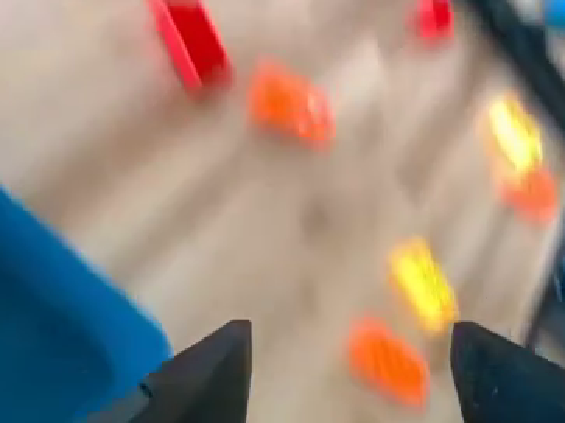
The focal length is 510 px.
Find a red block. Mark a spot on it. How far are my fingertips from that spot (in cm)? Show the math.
Where the fingertips would meet: at (361, 348), depth ≈ 11.0 cm
Red block: at (184, 27), depth ≈ 35.3 cm
Ahead = object depth - fingertip depth = 35.3 - 11.0 = 24.3 cm
Right of the fingertips ≈ -10.2 cm
Down from the fingertips ≈ -18.3 cm
Total distance = √(ahead² + right² + down²) = √(24.3² + (-10.2)² + (-18.3)²) = 32.1 cm
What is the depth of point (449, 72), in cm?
56.2
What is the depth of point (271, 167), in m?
0.393
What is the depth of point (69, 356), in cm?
28.1
